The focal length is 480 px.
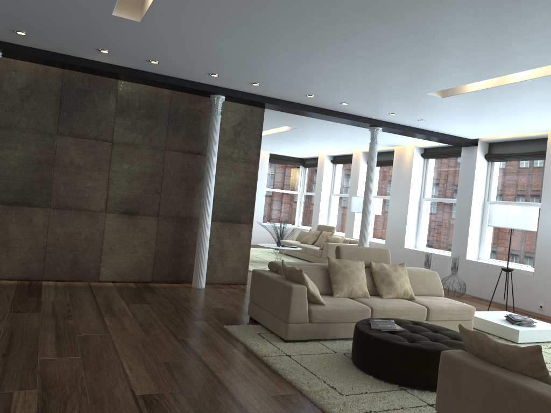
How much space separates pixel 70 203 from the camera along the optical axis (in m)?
6.59

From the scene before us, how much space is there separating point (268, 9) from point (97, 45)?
2.55m

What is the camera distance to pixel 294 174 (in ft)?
52.8

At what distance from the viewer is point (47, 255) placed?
21.3ft

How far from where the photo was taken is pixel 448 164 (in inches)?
410

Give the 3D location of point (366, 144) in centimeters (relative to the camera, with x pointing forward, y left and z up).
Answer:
(1141, -217, 147)

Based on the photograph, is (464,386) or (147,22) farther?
(147,22)

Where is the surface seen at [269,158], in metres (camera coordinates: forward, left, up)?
(15.51, 0.20, 1.57)

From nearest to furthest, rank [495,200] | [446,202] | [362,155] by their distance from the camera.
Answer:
[495,200] → [446,202] → [362,155]

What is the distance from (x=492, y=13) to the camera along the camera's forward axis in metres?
3.67

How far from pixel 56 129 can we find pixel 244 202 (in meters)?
2.93

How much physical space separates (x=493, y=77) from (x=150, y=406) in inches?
186

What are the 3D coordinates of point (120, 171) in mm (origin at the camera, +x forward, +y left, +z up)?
(6858, 2223, 507)

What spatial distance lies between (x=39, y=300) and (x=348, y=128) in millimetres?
6274

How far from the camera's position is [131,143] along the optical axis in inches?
272

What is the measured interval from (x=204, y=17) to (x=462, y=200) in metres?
6.95

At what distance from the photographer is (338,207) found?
14.1m

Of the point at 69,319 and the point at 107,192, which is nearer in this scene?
the point at 69,319

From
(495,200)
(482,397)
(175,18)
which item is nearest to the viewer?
(482,397)

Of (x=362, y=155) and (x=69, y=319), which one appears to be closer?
(x=69, y=319)

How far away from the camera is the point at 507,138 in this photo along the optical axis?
8.75 metres

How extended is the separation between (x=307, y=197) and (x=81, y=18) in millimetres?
11630

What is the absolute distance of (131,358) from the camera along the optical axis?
388cm
